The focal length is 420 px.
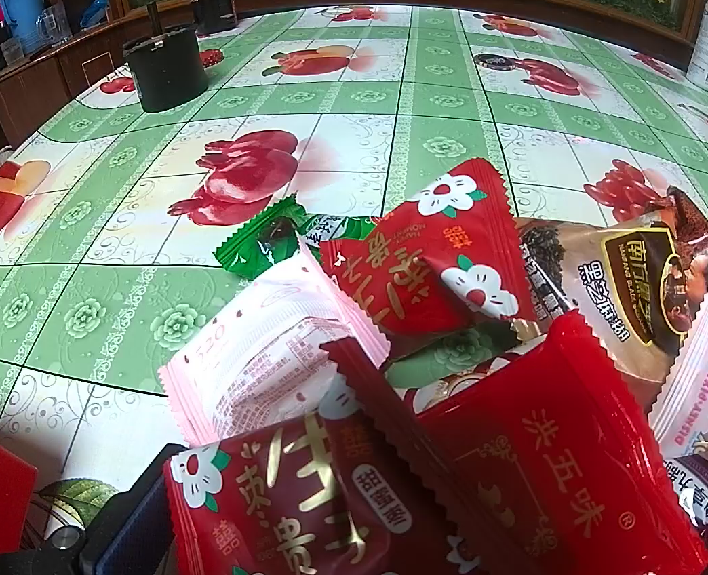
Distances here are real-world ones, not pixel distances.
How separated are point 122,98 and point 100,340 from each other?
29.9 cm

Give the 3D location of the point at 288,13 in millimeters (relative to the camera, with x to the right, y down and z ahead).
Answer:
(-94, -381, 484)

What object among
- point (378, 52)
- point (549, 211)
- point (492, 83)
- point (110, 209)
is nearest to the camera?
point (549, 211)

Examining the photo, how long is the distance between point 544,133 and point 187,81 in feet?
0.855

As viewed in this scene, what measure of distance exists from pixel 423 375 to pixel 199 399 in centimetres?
6.8

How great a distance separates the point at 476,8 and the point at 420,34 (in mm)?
800

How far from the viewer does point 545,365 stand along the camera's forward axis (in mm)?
78

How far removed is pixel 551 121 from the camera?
245mm

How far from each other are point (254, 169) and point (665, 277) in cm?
19.1

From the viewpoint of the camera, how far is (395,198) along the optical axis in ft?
0.614

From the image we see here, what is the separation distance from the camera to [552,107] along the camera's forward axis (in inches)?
10.35

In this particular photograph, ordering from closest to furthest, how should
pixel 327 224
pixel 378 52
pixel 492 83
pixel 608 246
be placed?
pixel 608 246 → pixel 327 224 → pixel 492 83 → pixel 378 52

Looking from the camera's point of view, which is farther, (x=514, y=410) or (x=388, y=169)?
(x=388, y=169)

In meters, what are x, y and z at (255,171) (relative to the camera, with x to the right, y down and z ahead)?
(-0.052, -0.061, 0.210)

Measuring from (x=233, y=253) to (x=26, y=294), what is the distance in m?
0.122

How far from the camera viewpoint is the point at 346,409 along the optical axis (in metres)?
0.075

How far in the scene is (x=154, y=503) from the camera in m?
0.077

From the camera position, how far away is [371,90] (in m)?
0.275

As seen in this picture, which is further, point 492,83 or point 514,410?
point 492,83

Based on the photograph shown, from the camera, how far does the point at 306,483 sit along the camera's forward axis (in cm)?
6.9

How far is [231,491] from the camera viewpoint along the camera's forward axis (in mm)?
74

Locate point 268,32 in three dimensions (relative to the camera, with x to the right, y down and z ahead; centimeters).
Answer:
(-10.3, -30.1, 42.1)

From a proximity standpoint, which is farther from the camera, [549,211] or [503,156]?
[503,156]
